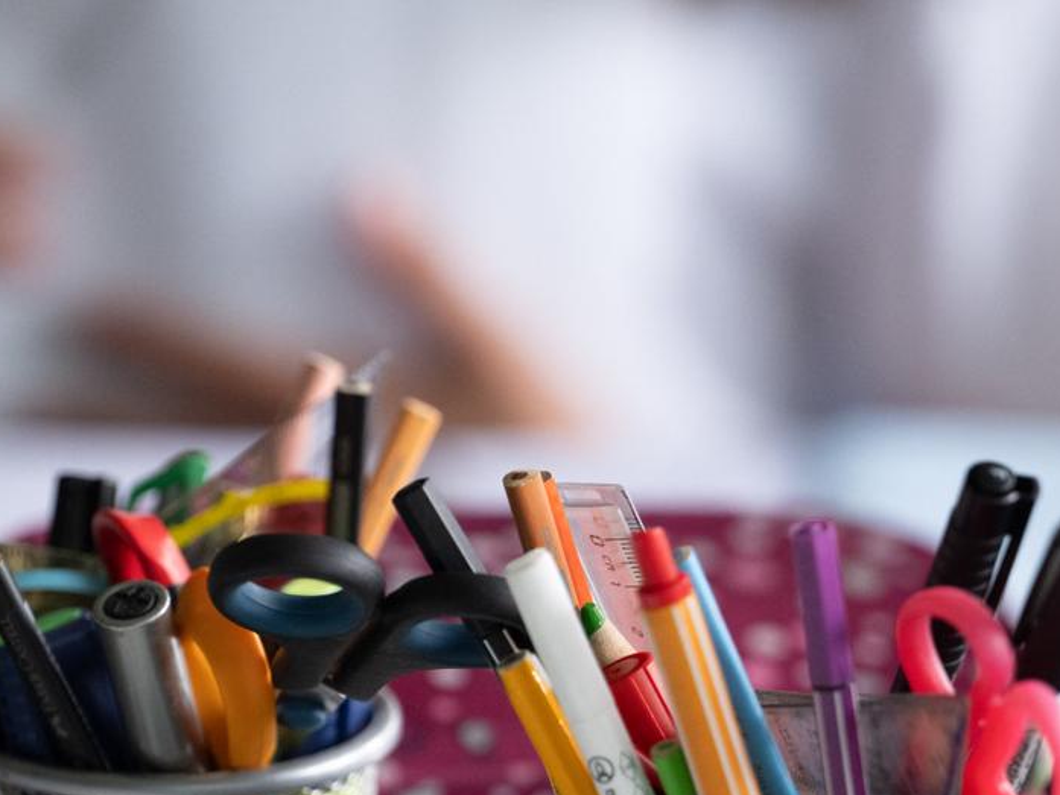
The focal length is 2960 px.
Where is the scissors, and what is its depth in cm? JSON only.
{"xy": [350, 613], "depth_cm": 52.3}
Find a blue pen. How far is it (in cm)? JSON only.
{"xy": [764, 751], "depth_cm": 49.7}
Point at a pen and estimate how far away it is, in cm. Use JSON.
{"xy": [519, 683], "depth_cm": 51.2}
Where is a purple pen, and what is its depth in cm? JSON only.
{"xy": [835, 710], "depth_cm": 49.0}
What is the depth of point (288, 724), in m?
0.560
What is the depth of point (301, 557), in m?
0.505
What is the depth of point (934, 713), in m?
0.494
